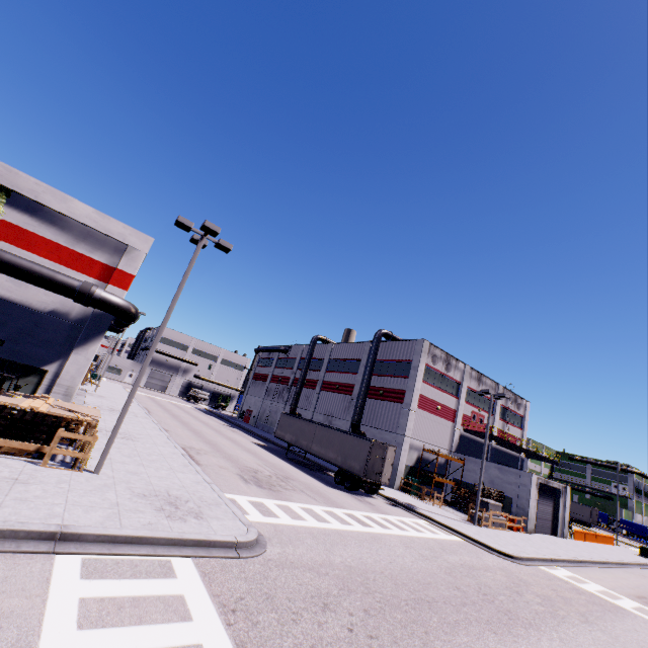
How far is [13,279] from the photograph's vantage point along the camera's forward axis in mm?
15492

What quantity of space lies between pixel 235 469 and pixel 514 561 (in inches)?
646

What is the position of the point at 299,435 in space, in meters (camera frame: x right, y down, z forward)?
(-2.45, 11.03, 31.94)

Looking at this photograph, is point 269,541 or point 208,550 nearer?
point 208,550

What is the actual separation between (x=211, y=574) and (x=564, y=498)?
126 ft

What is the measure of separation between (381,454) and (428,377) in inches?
529

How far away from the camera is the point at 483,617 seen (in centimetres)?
984

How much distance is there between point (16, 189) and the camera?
51.2 feet

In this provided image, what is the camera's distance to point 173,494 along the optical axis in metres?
11.4

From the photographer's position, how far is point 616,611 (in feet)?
47.4

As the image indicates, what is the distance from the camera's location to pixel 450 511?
27.8 meters

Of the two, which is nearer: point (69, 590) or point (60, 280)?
point (69, 590)

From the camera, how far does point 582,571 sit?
67.6 ft

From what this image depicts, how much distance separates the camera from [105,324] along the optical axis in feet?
56.7

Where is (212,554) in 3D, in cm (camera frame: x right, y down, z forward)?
(-294, 605, 851)

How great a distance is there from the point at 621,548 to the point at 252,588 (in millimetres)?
52935

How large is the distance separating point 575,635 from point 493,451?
3287 cm

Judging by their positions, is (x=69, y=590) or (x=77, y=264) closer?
(x=69, y=590)

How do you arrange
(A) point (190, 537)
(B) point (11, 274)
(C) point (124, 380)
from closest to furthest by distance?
(A) point (190, 537)
(B) point (11, 274)
(C) point (124, 380)

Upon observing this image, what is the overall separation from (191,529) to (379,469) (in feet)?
55.9

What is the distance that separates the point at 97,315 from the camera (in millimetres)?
17125

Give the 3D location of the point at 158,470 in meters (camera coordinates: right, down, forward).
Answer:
(-7.04, 6.22, 13.77)

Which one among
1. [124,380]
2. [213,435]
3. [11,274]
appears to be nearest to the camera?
[11,274]
